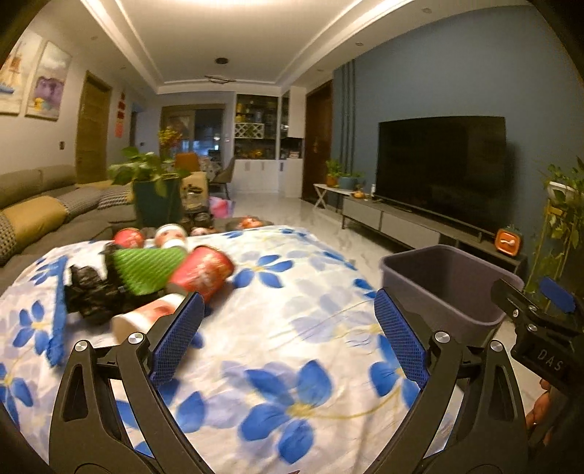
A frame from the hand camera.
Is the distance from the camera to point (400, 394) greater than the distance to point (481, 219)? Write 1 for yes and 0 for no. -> 0
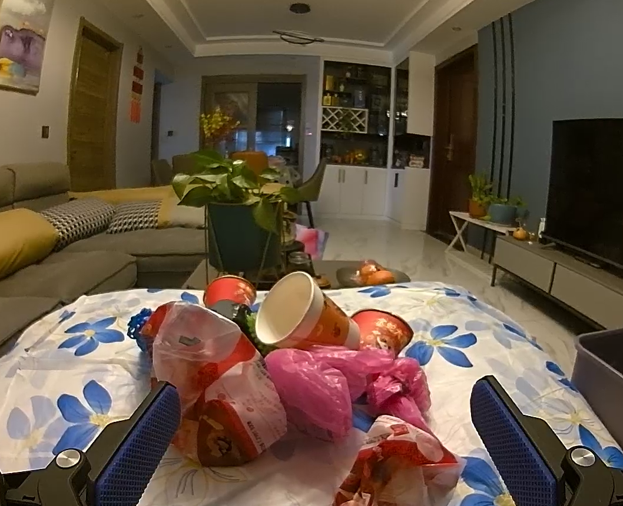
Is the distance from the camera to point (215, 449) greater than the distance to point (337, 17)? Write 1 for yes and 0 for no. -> 0
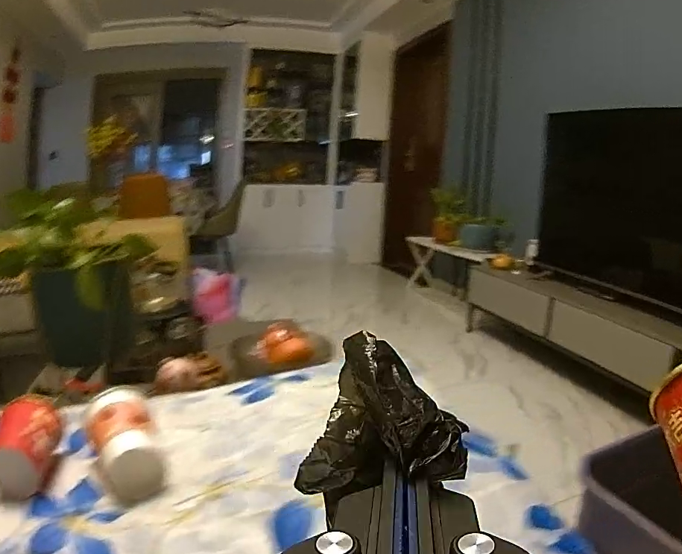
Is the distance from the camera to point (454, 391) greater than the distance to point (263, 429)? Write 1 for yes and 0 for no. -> 1
